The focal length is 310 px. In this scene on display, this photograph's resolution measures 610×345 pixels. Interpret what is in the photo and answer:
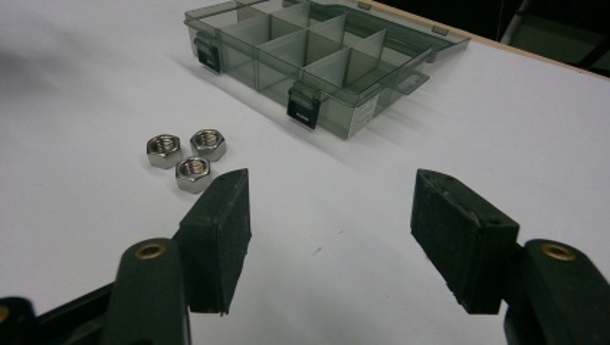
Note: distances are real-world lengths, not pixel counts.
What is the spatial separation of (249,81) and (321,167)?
0.116m

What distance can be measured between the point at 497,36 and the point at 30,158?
1771mm

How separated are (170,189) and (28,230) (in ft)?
0.243

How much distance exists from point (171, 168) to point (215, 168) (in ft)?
0.092

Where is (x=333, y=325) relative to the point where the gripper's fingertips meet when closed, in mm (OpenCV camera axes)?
(5, 66, 35)

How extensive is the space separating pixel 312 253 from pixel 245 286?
40mm

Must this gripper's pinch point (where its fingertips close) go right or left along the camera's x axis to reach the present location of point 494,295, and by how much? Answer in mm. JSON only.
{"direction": "right", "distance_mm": 36}

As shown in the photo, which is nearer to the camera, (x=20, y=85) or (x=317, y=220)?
(x=317, y=220)

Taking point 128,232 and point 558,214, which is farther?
point 558,214

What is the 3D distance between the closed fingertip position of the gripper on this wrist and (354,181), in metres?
0.105

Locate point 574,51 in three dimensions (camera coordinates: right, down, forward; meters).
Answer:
(1.143, -0.513, 1.315)

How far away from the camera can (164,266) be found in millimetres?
61

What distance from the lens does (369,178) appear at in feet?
0.711

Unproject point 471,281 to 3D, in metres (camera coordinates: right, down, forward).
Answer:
(0.039, 0.026, 0.073)

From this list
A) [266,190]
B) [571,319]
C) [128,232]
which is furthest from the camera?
[266,190]

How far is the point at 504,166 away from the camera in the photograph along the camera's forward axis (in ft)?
0.780

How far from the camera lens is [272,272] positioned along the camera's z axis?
0.537ft

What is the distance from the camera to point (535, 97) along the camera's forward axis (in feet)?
1.039

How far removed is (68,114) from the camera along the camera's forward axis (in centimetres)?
24.0

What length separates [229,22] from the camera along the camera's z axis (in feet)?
1.084

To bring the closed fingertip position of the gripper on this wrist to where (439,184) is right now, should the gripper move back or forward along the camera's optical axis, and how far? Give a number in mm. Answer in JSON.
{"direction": "back", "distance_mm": 24}

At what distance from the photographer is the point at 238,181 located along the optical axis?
0.089 meters

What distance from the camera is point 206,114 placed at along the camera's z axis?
0.253 meters

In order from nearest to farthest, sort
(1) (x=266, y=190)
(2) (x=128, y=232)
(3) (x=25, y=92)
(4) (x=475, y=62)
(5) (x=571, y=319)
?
(5) (x=571, y=319) → (2) (x=128, y=232) → (1) (x=266, y=190) → (3) (x=25, y=92) → (4) (x=475, y=62)

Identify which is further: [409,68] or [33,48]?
[33,48]

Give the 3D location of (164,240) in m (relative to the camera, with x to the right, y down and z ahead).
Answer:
(-0.030, 0.015, 0.068)

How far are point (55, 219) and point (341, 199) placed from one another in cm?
16.7
